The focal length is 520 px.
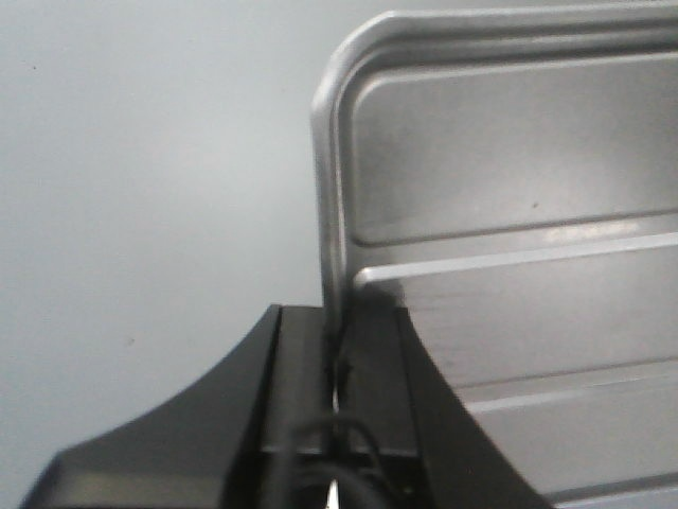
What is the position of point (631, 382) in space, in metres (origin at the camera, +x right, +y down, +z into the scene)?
(0.084, 0.042, 0.147)

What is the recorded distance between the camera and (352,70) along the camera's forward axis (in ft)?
0.359

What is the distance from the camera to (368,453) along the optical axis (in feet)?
0.242

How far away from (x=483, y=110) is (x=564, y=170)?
26 mm

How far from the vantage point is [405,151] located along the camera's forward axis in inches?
4.63

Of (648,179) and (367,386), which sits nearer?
(367,386)

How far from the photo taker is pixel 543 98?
122mm

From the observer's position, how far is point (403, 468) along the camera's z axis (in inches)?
2.84

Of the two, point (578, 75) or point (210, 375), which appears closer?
point (210, 375)

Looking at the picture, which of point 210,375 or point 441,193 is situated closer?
point 210,375

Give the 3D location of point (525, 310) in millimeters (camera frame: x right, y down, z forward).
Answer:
(50, 20, 134)

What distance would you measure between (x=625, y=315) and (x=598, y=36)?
71 mm

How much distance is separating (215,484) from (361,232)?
7.2 centimetres

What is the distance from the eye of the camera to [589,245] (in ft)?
0.432

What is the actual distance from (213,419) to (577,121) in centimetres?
10.5

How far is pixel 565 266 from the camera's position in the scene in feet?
0.431

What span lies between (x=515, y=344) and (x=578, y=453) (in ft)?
0.153

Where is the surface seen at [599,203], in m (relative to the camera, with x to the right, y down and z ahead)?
(0.068, -0.007, 0.132)

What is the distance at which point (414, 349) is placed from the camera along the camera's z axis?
10.2cm

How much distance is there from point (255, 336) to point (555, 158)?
0.082 meters

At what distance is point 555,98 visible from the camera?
0.122 meters
